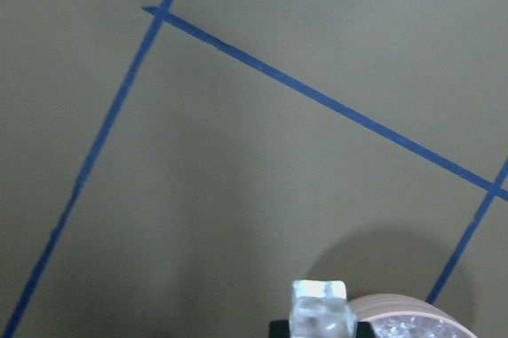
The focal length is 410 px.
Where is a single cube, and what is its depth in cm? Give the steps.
Location: (317, 309)
Edge pixels: (291, 308), (350, 308)
Apparent size = 350 - 291 = 59 px
Real size: about 2.3 cm
Distance from the camera = focal length * real size / apparent size = 410 * 2.3 / 59 = 16.0 cm
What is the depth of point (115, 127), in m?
0.42
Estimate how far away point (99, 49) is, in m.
0.41
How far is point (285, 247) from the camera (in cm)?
44.9
